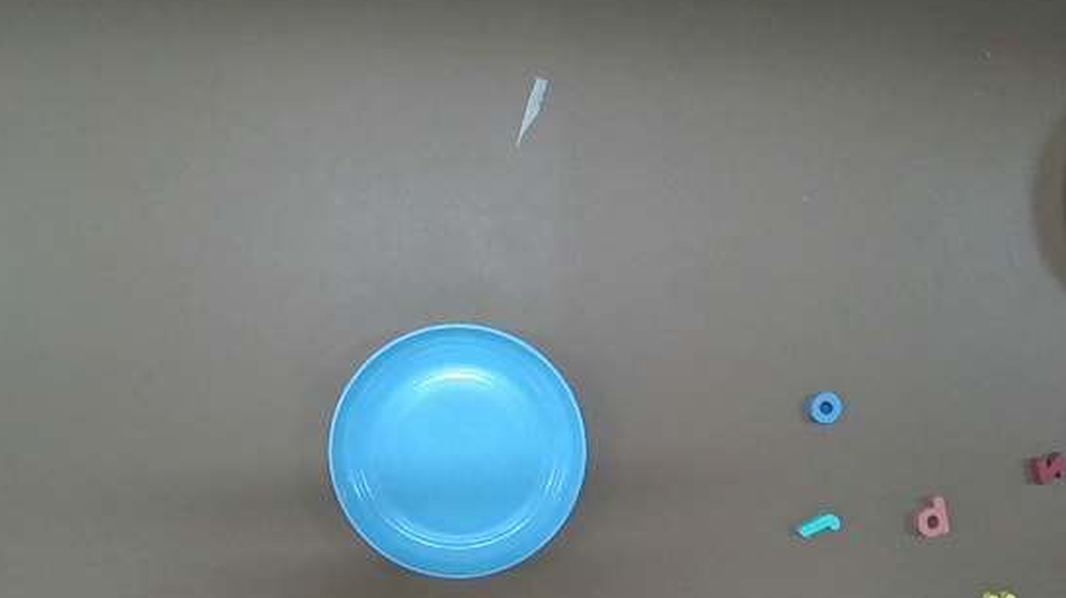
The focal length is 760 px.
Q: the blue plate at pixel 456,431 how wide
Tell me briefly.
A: The width across the blue plate at pixel 456,431 works out to 7.7 inches.
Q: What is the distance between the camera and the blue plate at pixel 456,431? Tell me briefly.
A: The distance between the lens and the blue plate at pixel 456,431 is 23.5 inches.
